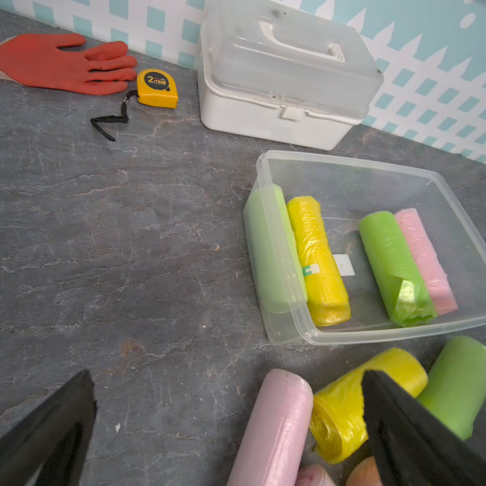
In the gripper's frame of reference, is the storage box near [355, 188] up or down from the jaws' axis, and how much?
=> The up/down offset of the storage box near [355, 188] from the tool axis, in the gripper's own frame, is 2.9 cm down.
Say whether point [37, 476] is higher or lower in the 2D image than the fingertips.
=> Point [37, 476] is lower in the 2D image.
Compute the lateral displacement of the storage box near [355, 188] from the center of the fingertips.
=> Measured left/right from the fingertips, the storage box near [355, 188] sits 18.4 cm right.
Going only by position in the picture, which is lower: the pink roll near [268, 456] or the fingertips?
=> The pink roll near [268, 456] is lower in the picture.
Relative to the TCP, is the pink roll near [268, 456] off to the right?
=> Yes
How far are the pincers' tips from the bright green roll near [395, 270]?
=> From the fingertips, the distance to the bright green roll near [395, 270] comes to 33.6 cm.
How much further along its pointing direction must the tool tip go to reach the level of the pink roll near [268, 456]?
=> Projected onto the approach axis, the distance from the fingertips to the pink roll near [268, 456] comes to 5.3 cm.
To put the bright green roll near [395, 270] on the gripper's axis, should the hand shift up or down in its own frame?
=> To aim directly at the bright green roll near [395, 270], the end effector must shift, in its own frame, down.
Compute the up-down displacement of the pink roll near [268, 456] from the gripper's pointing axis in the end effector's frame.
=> Relative to where the jaws point in the wrist view, the pink roll near [268, 456] is 15.0 cm down.
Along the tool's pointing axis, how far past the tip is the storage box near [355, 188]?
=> The storage box near [355, 188] lies ahead of the gripper tips, along the gripper axis, by 30.9 cm.
